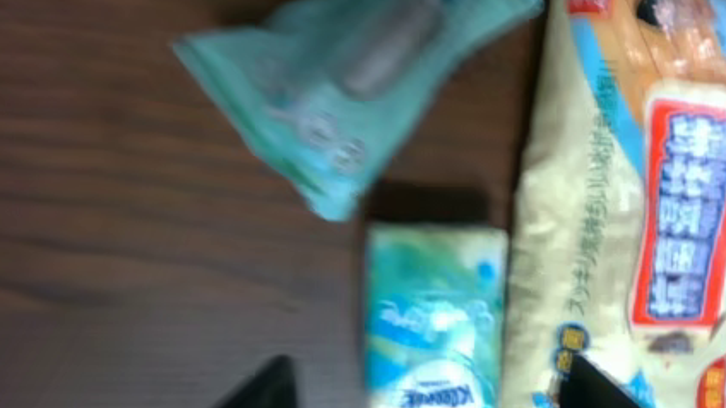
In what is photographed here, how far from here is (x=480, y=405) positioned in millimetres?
208

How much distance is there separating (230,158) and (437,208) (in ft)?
0.278

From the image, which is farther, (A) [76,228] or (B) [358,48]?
(A) [76,228]

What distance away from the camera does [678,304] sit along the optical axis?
0.655 feet

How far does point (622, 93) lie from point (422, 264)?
96mm

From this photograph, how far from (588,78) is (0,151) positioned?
21.2cm

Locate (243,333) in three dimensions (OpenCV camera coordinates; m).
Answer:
(-0.046, 0.051, 0.226)

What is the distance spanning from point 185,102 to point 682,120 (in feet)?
0.608

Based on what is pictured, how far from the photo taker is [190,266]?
0.222 metres

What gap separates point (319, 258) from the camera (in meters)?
0.227

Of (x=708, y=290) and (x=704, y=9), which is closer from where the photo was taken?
(x=704, y=9)

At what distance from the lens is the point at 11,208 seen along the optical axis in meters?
0.213

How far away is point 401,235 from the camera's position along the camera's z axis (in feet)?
0.661

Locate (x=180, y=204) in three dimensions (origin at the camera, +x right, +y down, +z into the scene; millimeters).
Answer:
(-68, 0, 219)

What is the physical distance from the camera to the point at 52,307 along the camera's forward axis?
21.7 centimetres

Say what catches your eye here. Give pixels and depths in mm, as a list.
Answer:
- crumpled teal packet (357, 62): 186 mm
- small blue-and-white tissue pack (434, 323): 202 mm
- yellow wipes pack (677, 208): 197 mm

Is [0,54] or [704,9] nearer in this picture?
[704,9]

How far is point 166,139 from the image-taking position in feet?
0.712
